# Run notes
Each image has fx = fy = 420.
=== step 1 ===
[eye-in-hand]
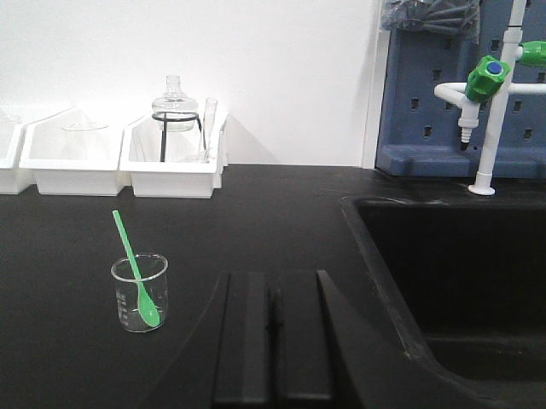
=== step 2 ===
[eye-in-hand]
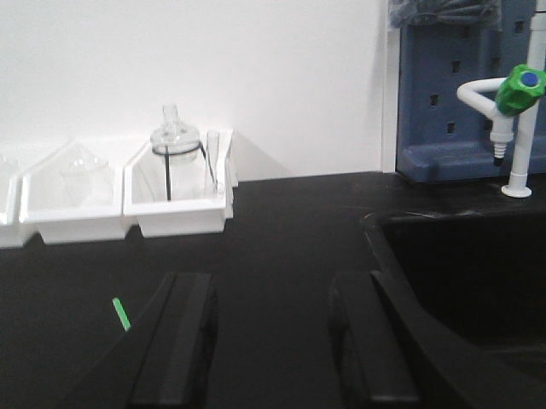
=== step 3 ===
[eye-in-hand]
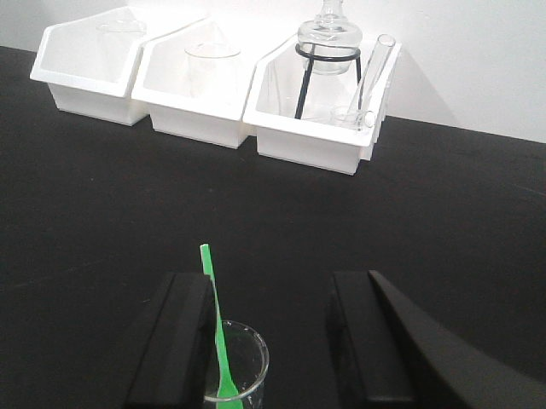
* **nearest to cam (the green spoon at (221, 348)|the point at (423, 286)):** green spoon at (221, 348)
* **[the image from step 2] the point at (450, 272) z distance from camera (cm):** 67.3
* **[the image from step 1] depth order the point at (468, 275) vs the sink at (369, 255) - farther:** point at (468, 275)
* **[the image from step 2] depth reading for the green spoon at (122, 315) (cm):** 37.2
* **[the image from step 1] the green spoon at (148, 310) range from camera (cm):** 38.9
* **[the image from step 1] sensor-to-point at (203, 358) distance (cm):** 8.1
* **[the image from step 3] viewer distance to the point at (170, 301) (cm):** 10.5
